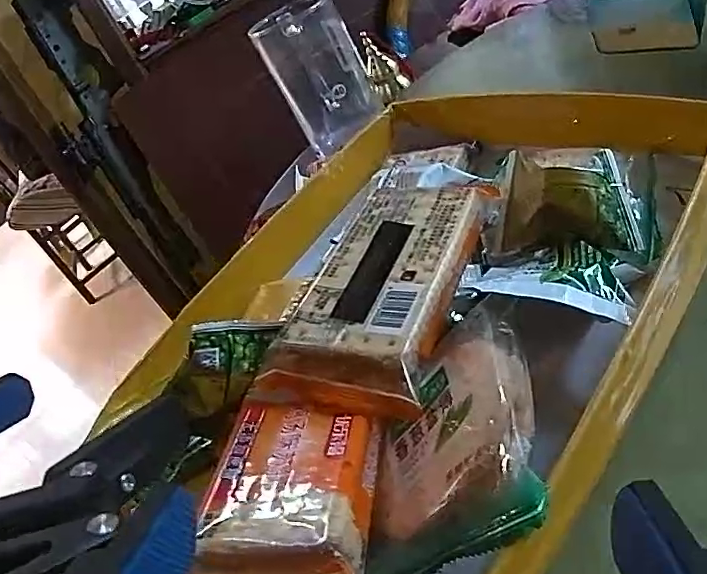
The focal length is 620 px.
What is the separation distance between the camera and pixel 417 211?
0.895 feet

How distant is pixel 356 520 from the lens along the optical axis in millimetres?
180

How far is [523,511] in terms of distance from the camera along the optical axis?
0.154m

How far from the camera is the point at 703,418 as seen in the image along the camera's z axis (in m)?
0.231

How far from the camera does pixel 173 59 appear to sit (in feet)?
3.966

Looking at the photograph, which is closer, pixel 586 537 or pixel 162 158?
pixel 586 537

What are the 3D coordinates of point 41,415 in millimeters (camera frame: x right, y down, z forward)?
(-1175, 458, 2058)

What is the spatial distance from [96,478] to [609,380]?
0.149 m

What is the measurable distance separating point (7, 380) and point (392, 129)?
294 mm

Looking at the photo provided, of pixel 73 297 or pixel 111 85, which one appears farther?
pixel 73 297

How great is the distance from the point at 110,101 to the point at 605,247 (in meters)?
1.257

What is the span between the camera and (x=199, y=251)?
1421mm

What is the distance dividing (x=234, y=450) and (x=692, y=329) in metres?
0.216

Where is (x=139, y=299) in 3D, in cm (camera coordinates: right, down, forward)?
(-83.9, 4.0, 231.4)

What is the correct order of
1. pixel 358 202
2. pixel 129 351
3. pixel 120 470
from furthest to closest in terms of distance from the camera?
pixel 129 351 → pixel 358 202 → pixel 120 470

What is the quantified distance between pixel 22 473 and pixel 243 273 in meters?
1.948

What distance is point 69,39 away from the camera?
1.162m

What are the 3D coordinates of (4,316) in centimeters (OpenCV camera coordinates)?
(-194.1, 13.2, 302.3)

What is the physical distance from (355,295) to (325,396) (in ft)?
0.136

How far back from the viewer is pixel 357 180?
0.399m

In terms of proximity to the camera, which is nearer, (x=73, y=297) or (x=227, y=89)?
(x=227, y=89)

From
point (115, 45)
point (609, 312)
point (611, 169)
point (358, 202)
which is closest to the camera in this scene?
point (609, 312)

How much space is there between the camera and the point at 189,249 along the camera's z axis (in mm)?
1421
